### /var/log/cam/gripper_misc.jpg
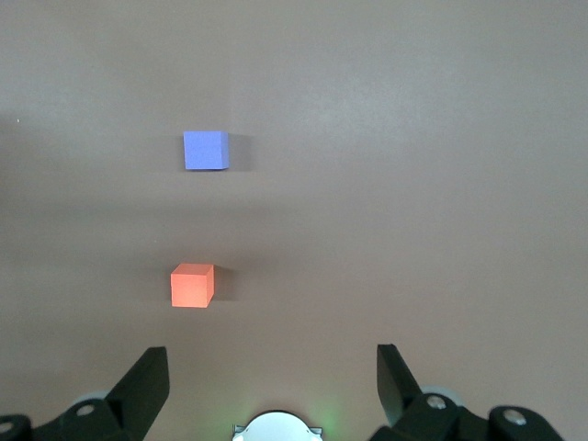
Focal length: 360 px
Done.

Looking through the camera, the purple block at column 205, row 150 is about 0.566 meters away.
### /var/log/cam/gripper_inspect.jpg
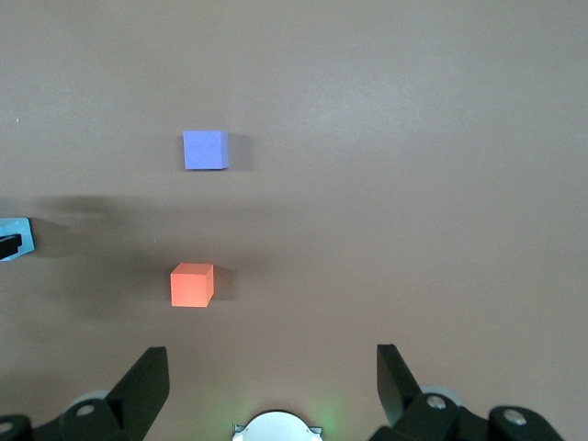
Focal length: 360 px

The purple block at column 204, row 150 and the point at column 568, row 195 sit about 0.642 meters from each other.
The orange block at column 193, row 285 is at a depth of 0.611 meters.
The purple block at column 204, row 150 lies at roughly 0.565 meters from the camera.
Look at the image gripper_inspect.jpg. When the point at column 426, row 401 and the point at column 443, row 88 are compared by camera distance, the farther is the point at column 443, row 88.
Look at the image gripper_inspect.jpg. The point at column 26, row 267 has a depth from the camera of 0.675 meters.
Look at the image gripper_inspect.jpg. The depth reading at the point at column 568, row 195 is 0.633 meters.
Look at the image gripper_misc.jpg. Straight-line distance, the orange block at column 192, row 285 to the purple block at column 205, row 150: 0.230 meters.
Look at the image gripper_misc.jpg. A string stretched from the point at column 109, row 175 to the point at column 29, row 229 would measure 0.190 meters.
